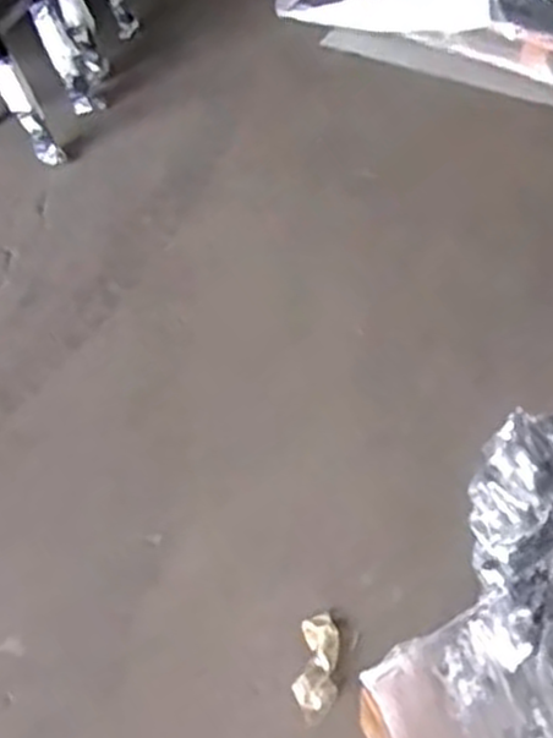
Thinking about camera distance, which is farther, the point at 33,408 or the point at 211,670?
the point at 33,408

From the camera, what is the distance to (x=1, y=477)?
71.51 inches

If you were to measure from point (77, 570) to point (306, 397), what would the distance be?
1.785 ft

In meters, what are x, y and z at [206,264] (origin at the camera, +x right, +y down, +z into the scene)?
(-0.163, -0.243, 2.251)

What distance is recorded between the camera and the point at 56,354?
6.752ft

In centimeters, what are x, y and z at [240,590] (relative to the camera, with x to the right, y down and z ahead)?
(-5.9, 37.1, 161.8)

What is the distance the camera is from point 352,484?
5.685 feet

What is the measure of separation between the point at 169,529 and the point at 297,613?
0.285 m

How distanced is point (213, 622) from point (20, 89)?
1.458m

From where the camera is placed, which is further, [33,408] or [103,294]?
[103,294]

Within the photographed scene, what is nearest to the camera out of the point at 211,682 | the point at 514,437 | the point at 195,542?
the point at 514,437

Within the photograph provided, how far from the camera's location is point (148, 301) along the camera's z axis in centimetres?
218.7

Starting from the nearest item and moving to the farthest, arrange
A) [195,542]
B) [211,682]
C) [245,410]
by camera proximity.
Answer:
[211,682] → [195,542] → [245,410]

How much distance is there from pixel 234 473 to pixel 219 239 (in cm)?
73.5

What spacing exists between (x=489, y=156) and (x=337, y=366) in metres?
0.973

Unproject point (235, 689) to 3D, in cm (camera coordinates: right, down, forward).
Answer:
(-6.3, 50.0, 150.7)

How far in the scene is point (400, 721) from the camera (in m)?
1.336

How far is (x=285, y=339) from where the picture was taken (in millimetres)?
2017

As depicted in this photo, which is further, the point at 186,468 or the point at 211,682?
the point at 186,468

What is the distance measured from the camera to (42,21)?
8.174 ft

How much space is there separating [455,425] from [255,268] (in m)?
0.674

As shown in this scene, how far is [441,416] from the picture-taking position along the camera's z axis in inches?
70.88

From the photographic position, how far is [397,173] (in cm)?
246.6
